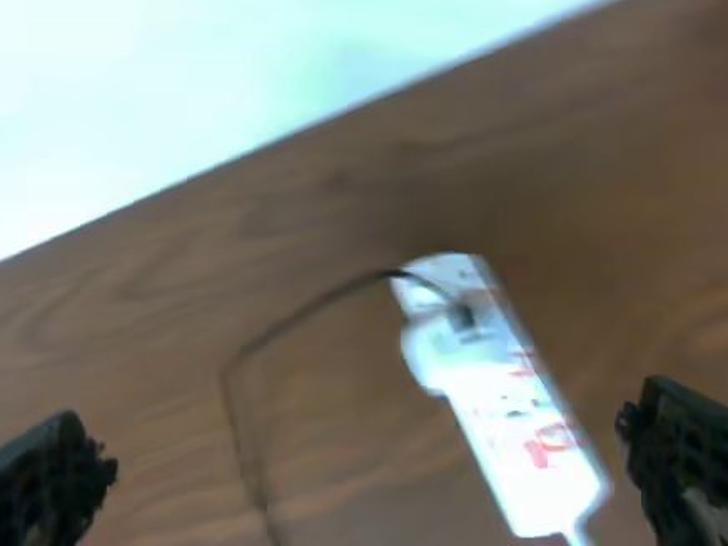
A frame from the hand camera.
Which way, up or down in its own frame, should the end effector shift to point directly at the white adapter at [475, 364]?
Down.
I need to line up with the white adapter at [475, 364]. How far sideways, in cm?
Right by 8.8 centimeters.
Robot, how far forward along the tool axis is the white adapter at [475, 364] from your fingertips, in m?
0.228 meters.
